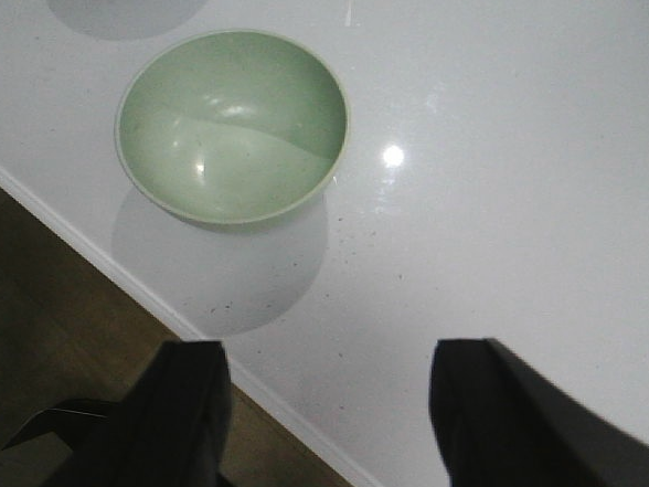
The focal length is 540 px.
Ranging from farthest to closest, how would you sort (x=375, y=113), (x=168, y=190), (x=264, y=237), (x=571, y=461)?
(x=375, y=113), (x=264, y=237), (x=168, y=190), (x=571, y=461)

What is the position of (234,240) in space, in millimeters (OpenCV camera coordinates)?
(-58, -2, 349)

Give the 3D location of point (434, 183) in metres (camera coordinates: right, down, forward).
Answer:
(0.075, -0.041, 0.372)

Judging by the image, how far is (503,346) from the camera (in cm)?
10.6

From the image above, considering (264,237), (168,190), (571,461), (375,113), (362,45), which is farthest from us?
(362,45)

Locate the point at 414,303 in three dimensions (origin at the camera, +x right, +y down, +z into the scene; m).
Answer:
(0.056, 0.037, 0.338)

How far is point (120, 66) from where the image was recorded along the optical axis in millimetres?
401

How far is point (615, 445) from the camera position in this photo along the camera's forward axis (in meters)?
0.076

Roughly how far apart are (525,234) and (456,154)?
0.239ft

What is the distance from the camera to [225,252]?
34.5cm

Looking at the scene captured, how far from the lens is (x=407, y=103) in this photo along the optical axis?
1.308ft

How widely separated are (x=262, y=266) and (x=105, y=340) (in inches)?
34.94

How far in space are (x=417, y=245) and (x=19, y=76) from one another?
0.310 meters

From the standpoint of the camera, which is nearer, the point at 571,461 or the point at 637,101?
the point at 571,461

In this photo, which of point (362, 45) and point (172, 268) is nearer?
point (172, 268)

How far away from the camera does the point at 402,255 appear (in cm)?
35.0

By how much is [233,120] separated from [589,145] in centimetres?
25.1

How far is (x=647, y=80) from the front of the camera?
0.416 meters

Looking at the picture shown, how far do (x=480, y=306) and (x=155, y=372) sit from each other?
0.892 ft

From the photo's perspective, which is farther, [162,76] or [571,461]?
[162,76]

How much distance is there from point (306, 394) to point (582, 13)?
14.61 inches

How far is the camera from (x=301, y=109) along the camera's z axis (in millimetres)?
352

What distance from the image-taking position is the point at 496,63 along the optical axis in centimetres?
41.7
